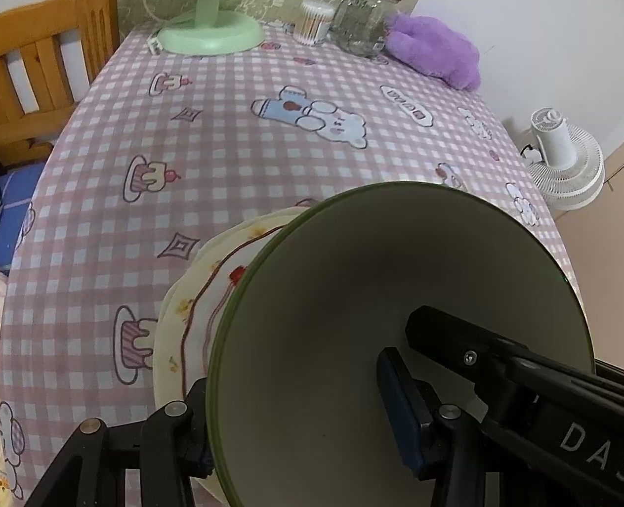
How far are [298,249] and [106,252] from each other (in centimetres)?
19.2

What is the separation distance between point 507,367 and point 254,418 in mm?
71

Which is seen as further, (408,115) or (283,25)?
(283,25)

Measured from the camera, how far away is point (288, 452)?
0.079 meters

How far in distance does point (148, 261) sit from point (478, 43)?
0.758m

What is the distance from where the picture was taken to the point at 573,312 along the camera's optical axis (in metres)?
0.082

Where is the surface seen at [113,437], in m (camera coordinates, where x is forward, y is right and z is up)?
(0.061, -0.057, -0.052)

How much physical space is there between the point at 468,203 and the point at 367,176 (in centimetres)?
21.5

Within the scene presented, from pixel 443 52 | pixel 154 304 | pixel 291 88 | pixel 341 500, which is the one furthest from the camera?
pixel 443 52

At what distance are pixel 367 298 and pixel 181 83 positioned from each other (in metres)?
0.348

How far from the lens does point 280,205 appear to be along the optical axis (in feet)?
0.843

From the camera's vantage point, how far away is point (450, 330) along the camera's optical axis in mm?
99

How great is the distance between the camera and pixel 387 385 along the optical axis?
9.9 cm

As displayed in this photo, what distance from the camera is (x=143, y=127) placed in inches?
10.20

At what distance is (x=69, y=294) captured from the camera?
17.4 centimetres

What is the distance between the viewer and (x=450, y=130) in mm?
407

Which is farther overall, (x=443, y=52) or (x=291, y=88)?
(x=443, y=52)

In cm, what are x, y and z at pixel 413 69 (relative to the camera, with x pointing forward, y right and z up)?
(48.1, 19.1, 35.3)

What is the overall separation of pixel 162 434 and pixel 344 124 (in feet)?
1.135

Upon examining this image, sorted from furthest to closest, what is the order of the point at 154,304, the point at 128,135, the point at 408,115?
the point at 408,115
the point at 128,135
the point at 154,304

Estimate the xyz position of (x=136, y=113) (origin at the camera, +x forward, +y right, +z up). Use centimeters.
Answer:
(26.6, -19.1, 15.5)

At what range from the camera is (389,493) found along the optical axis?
89 millimetres

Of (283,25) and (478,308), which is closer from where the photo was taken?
(478,308)
